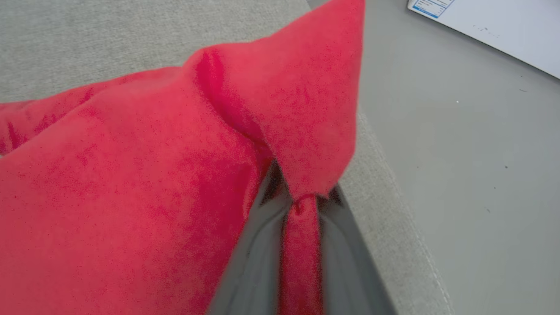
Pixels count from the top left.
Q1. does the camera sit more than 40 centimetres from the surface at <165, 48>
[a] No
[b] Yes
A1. [a] No

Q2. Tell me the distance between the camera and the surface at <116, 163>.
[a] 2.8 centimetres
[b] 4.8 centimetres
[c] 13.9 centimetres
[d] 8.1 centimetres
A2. [c] 13.9 centimetres

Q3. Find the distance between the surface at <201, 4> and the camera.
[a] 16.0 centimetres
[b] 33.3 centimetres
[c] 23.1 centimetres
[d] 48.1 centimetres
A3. [c] 23.1 centimetres

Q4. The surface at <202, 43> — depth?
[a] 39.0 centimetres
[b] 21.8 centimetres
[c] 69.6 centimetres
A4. [b] 21.8 centimetres

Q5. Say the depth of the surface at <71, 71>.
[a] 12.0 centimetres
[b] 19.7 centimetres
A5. [b] 19.7 centimetres

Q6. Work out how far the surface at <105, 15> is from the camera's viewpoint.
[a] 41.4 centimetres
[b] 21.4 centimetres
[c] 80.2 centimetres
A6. [b] 21.4 centimetres

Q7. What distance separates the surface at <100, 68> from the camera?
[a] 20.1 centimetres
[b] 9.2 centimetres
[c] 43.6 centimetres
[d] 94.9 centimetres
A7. [a] 20.1 centimetres

